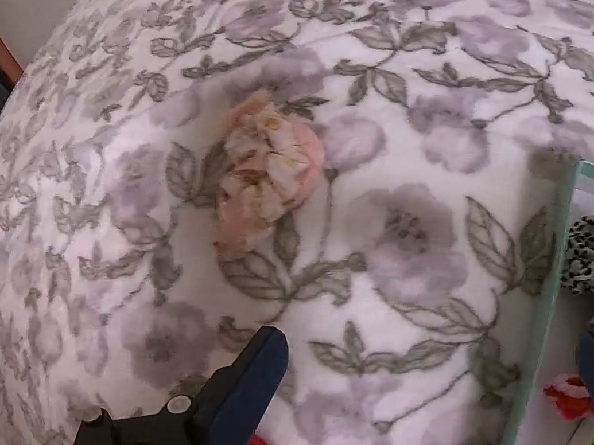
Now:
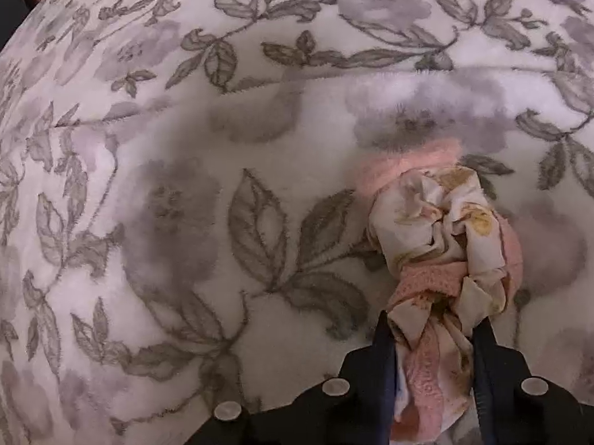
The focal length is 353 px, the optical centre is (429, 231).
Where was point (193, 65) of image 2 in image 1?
[142, 93]
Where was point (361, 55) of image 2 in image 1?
[238, 60]
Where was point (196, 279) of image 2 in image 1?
[149, 208]
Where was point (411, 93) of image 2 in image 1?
[259, 72]
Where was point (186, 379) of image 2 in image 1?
[142, 268]
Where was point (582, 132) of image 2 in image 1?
[389, 62]
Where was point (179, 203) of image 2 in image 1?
[139, 170]
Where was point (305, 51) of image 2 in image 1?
[205, 67]
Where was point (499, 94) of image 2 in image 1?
[315, 56]
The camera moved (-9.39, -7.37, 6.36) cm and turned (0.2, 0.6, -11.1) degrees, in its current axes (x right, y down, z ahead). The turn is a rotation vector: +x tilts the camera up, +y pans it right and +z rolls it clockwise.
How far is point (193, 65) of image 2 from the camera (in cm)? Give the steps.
Match in image 1: (142, 93)
Lens distortion: too large to triangulate
Estimated depth ≈ 15.2 cm
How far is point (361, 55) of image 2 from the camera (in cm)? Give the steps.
Match in image 1: (238, 60)
Lens distortion: too large to triangulate
Estimated depth ≈ 16.8 cm
